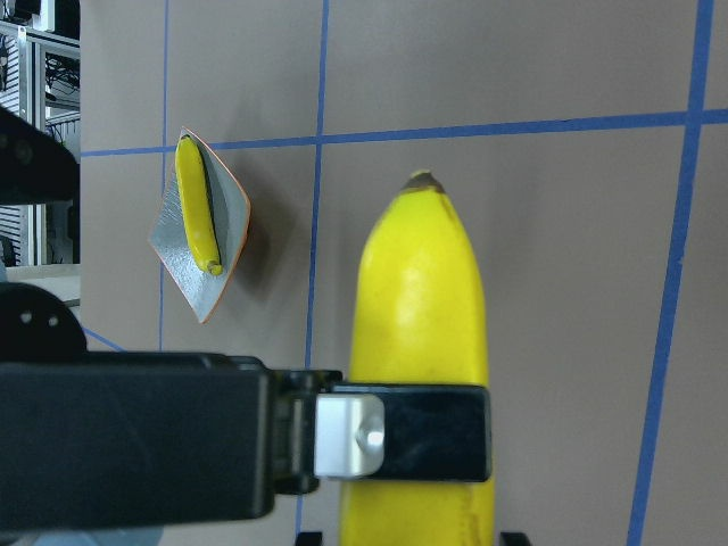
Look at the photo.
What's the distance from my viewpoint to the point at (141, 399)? The point at (141, 399) sits 10.7 centimeters from the camera.
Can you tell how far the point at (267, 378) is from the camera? The z-distance from the camera to the point at (267, 378) is 11.2 centimeters.
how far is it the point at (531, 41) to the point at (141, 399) distance from the point at (531, 41) to the point at (141, 399) is roughly 45.6 centimeters
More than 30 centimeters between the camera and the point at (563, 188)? yes
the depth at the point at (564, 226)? Along the camera's viewing axis, the point at (564, 226) is 44.2 centimeters out.
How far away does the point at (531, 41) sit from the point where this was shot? The point at (531, 41) is at a depth of 45.5 centimeters.
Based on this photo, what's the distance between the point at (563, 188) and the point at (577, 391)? Between the point at (563, 188) and the point at (577, 391), the distance is 17.2 centimeters.
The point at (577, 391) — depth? Along the camera's viewing axis, the point at (577, 391) is 44.1 centimeters out.
